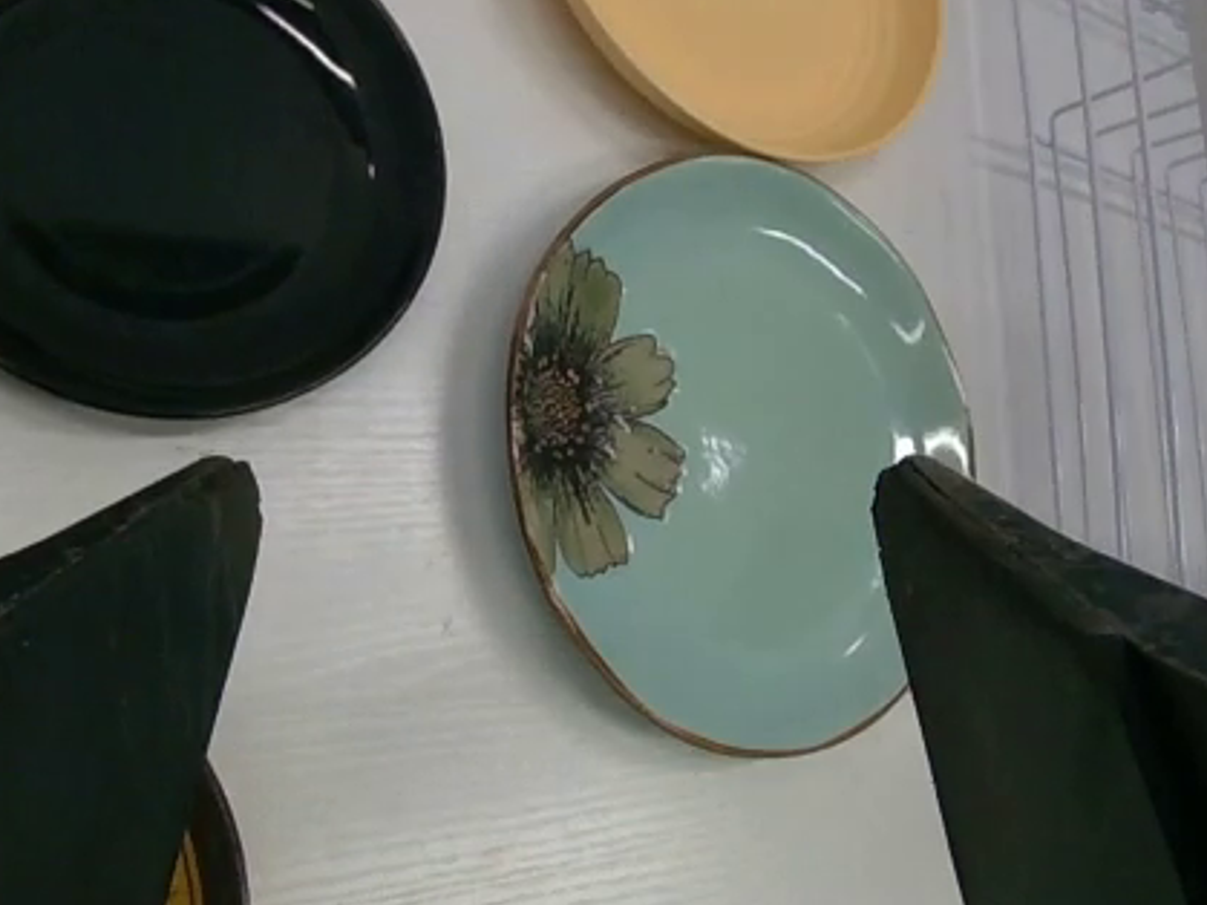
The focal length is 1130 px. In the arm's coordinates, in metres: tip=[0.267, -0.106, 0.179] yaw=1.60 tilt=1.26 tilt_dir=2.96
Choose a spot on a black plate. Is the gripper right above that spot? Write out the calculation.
Black plate: pixel (136, 134)
Going straight down, the gripper lands at: (231, 586)
Error right in the picture ≈ -0.038 m
Error up in the picture ≈ 0.114 m
Picture right, in the arm's axes = (cos(yaw), sin(yaw)) = (cos(1.60), sin(1.60)) = (-0.029, 1.000)
Picture up, in the arm's axes = (-sin(yaw), cos(yaw)) = (-1.000, -0.029)
Move = error right · picture right + error up · picture up = -0.038 · (-0.029, 1.000) + 0.114 · (-1.000, -0.029) = (-0.113, -0.041) m
Target = tip + move = (0.267, -0.106) + (-0.113, -0.041) = (0.154, -0.147) m
Length of the move = √((-0.113)² + (-0.041)²) = 0.120 m
Lined up (within 0.02 m)? 0.120 ≥ 0.02, so no
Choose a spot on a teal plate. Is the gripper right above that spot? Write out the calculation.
Teal plate: pixel (733, 355)
Going straight down, the gripper lands at: (231, 586)
Error right in the picture ≈ 0.164 m
Error up in the picture ≈ 0.087 m
Picture right, in the arm's axes = (cos(yaw), sin(yaw)) = (cos(1.60), sin(1.60)) = (-0.029, 1.000)
Picture up, in the arm's axes = (-sin(yaw), cos(yaw)) = (-1.000, -0.029)
Move = error right · picture right + error up · picture up = 0.164 · (-0.029, 1.000) + 0.087 · (-1.000, -0.029) = (-0.092, 0.161) m
Target = tip + move = (0.267, -0.106) + (-0.092, 0.161) = (0.175, 0.055) m
Length of the move = √((-0.092)² + 0.161²) = 0.185 m
Lined up (within 0.02 m)? 0.185 ≥ 0.02, so no
